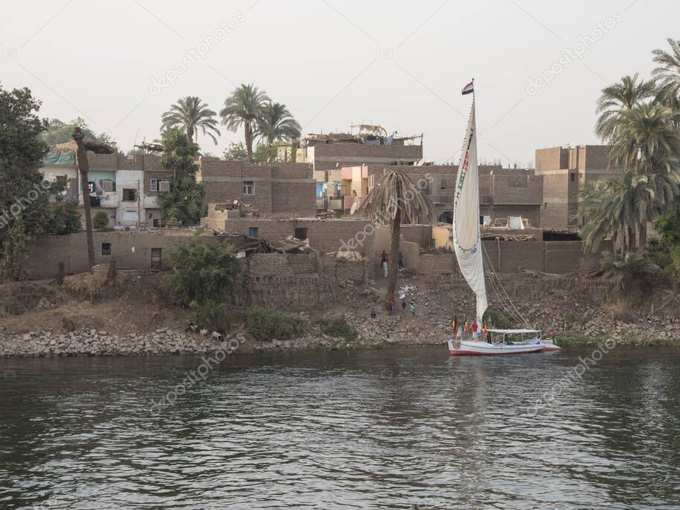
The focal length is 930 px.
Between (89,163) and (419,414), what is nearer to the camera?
(419,414)

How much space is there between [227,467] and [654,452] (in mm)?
13992

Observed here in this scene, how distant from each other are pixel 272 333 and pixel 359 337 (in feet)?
15.5

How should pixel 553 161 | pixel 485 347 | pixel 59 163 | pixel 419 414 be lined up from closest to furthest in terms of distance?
pixel 419 414
pixel 485 347
pixel 59 163
pixel 553 161

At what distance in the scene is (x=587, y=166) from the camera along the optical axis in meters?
74.4

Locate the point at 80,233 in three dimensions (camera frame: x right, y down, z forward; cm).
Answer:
(-1450, -121, 5184)

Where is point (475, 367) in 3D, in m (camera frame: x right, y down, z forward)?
(6.50, 5.39, 44.31)

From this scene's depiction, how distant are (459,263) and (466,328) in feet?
13.7

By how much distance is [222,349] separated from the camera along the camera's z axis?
47225mm

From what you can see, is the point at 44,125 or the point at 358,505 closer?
the point at 358,505

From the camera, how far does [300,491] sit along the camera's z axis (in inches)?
1047

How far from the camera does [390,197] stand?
51.0 metres

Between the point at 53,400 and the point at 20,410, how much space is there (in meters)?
1.64

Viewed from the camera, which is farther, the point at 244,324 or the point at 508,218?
the point at 508,218

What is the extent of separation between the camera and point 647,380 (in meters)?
41.5

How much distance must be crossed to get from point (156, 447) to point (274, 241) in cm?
2467

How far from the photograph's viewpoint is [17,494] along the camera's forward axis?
84.7ft

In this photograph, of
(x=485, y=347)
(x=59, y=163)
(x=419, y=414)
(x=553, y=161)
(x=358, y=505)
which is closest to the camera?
(x=358, y=505)

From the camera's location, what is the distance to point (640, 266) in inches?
2166

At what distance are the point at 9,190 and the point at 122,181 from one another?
14593 mm

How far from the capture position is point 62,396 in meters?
36.9

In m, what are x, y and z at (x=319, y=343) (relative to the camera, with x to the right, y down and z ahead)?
(-1.07, 4.67, 49.10)

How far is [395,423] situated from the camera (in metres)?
33.9
